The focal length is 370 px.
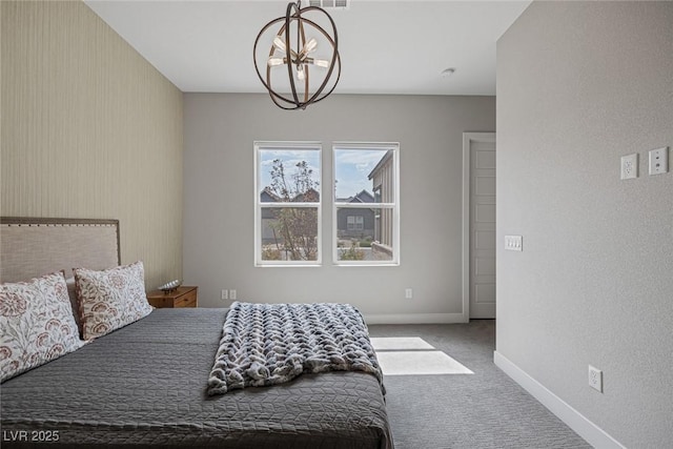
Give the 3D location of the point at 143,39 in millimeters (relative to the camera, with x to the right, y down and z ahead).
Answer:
(-1630, -1564, 3166)

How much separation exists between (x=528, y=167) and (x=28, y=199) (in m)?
3.23

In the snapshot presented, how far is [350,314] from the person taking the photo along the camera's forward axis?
8.13 ft

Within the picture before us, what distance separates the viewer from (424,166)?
4.54 metres

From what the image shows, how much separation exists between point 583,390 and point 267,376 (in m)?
1.83

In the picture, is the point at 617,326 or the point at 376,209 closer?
the point at 617,326

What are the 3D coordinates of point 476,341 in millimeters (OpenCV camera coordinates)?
(1455, 1210, 3885)

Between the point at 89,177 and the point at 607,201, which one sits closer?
the point at 607,201

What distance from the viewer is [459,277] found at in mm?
4598

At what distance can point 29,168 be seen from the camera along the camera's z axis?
85.4 inches

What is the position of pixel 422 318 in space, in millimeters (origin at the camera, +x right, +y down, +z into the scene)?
(1043, 1139, 4559)

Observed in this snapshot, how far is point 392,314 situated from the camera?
4543 millimetres

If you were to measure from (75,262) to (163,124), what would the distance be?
1.93 meters

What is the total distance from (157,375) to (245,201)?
3.04 m

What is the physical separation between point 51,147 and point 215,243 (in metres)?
2.24

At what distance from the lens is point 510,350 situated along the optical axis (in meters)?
3.01

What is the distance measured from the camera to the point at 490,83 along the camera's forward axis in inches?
163

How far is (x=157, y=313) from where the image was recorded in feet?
8.63

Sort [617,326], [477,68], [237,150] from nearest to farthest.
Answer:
1. [617,326]
2. [477,68]
3. [237,150]

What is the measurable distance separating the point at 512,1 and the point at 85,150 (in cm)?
322

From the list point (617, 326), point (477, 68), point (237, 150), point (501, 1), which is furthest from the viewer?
point (237, 150)

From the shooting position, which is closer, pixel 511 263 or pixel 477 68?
pixel 511 263

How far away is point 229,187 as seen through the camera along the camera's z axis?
4.45 metres
